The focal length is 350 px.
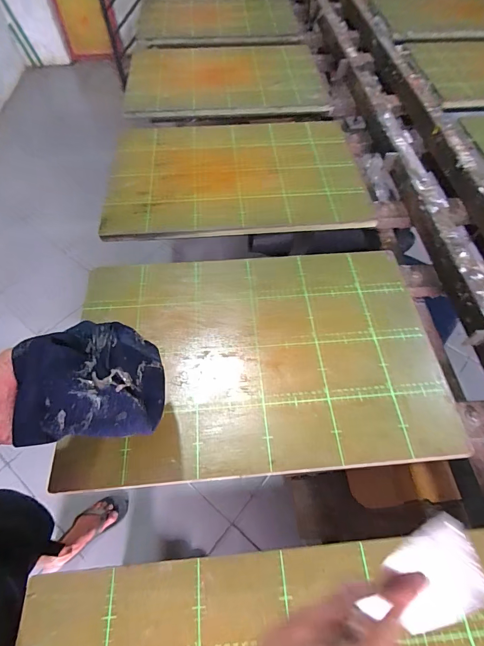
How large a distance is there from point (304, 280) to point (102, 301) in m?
0.371

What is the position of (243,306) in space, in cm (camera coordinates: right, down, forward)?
(0.3, -3.0, 63.5)

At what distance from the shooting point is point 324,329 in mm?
601

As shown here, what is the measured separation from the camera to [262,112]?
0.957 metres

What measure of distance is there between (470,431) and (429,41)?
1228mm

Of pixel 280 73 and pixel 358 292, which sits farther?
pixel 280 73

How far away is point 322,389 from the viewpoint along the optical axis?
544 mm

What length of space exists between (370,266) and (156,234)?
43.0 centimetres

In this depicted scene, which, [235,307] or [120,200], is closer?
[235,307]

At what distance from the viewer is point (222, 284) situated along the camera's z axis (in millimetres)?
660

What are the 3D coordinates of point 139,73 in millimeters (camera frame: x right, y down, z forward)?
(-318, -772, 1102)

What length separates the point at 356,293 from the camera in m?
0.644

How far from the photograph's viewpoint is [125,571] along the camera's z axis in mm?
425

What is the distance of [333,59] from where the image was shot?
1115 mm

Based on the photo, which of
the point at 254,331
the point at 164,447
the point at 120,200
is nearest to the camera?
the point at 164,447

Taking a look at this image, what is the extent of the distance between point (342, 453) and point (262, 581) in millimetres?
190

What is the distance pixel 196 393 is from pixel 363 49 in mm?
1233

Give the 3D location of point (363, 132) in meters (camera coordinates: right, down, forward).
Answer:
(0.324, -0.508, 0.930)

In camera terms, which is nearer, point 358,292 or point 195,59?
point 358,292

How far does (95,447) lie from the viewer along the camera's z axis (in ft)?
1.627

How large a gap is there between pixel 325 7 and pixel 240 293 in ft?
4.184

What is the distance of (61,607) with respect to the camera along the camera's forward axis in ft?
1.321

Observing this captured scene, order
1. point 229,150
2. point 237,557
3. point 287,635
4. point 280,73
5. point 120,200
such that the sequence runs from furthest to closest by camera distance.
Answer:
1. point 280,73
2. point 229,150
3. point 120,200
4. point 237,557
5. point 287,635
